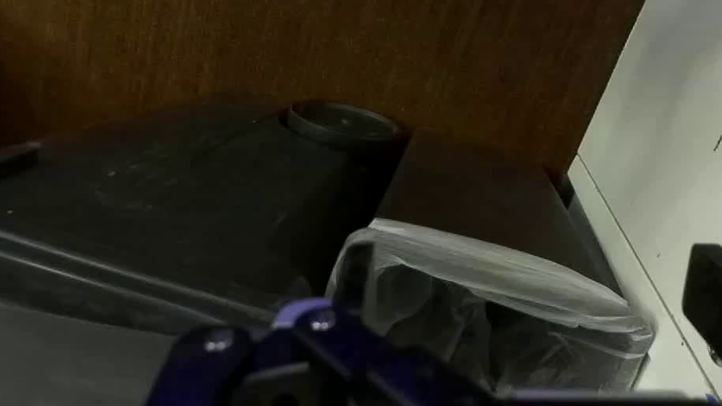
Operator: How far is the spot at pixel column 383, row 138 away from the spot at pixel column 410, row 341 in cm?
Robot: 48.4
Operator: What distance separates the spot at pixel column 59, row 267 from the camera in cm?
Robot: 53.9
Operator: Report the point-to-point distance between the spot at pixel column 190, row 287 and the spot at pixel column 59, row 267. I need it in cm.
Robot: 11.6
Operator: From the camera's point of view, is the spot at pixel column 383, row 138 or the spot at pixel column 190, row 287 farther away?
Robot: spot at pixel column 383, row 138
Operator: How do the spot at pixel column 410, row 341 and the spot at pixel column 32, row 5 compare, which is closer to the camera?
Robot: spot at pixel column 410, row 341
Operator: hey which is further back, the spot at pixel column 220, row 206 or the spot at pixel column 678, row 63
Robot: spot at pixel column 678, row 63
